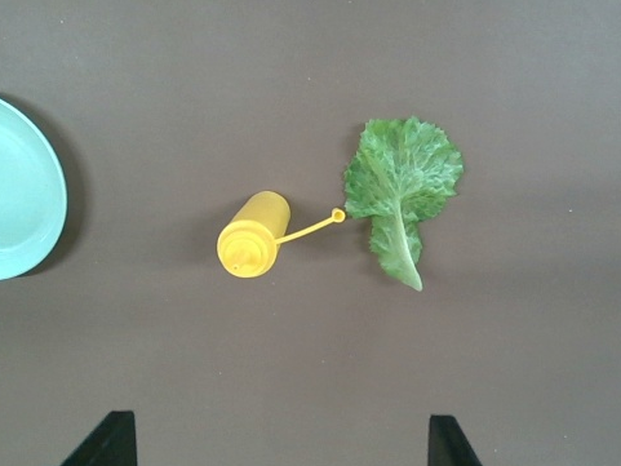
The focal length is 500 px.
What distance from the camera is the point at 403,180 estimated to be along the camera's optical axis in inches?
19.45

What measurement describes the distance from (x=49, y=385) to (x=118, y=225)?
22.2 cm

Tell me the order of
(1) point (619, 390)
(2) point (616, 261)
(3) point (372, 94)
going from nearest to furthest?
(3) point (372, 94)
(2) point (616, 261)
(1) point (619, 390)

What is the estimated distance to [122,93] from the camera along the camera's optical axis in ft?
1.652

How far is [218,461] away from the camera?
610 mm

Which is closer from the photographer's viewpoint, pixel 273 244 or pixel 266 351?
pixel 273 244

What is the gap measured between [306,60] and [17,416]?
539 mm

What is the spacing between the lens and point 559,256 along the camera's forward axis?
20.82 inches

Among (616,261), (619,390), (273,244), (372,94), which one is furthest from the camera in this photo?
(619,390)

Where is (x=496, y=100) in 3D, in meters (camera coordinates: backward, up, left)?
(-0.492, 0.131, -0.184)

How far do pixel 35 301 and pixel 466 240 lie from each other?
0.483m

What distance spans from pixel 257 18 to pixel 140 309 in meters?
0.333

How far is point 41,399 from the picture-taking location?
0.597 metres

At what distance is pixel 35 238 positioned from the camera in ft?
1.749

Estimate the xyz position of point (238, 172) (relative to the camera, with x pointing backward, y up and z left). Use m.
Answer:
(-0.519, 0.062, 0.074)

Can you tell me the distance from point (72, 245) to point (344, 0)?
38.0cm

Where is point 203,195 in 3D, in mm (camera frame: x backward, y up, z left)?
(-527, 39, 112)

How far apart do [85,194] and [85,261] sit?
75 mm

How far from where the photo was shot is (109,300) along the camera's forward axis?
22.08 inches

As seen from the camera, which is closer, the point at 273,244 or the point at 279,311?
the point at 273,244

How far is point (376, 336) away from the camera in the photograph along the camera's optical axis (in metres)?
0.560

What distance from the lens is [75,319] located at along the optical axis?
56.8 cm

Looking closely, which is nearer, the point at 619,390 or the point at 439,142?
the point at 439,142
